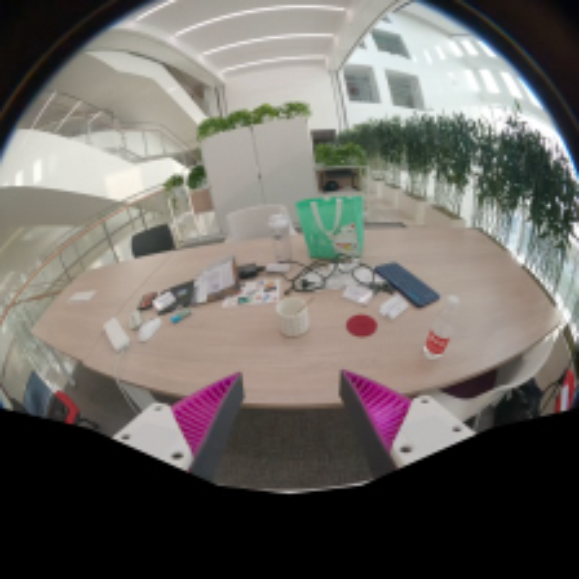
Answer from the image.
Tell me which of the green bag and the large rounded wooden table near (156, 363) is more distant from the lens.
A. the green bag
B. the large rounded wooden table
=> A
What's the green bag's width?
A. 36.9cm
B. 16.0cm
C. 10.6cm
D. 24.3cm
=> D
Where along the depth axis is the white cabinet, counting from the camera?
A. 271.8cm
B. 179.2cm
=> A
